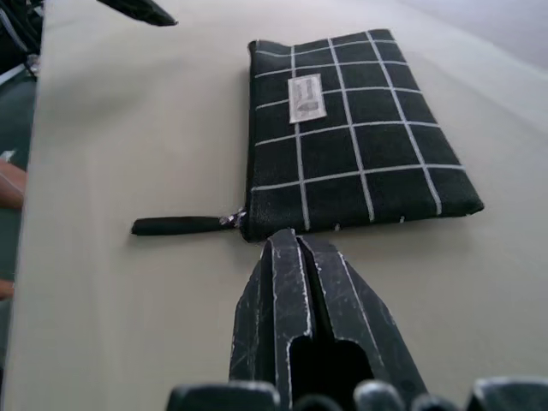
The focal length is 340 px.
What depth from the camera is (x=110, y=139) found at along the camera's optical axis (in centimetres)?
29.5

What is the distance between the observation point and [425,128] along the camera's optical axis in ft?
0.727

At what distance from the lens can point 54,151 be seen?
29.6 centimetres

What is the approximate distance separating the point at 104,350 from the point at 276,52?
0.878 feet

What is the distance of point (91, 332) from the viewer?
0.595ft

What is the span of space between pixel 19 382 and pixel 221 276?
11.3cm

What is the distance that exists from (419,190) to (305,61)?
0.163m

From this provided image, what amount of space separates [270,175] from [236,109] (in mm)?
106

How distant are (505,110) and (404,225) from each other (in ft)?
0.435

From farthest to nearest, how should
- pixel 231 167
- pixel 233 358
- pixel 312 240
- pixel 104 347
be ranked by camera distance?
pixel 231 167 → pixel 104 347 → pixel 312 240 → pixel 233 358

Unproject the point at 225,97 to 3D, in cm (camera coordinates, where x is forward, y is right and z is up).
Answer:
(30.7, -4.0, 9.8)

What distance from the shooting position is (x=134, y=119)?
30.9 centimetres

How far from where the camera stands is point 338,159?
0.696ft

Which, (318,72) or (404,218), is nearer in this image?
(404,218)

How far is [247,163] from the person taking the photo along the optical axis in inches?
9.03

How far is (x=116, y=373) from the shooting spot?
0.165 m

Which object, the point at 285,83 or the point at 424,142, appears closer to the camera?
the point at 424,142

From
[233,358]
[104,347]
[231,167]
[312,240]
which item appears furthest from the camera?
[231,167]

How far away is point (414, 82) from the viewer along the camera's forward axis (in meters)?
0.255

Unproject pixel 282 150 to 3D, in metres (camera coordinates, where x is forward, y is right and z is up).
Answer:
(0.225, 0.009, 0.037)

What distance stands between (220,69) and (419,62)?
7.39 inches

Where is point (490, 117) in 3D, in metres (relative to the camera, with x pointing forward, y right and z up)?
(0.239, 0.158, 0.063)
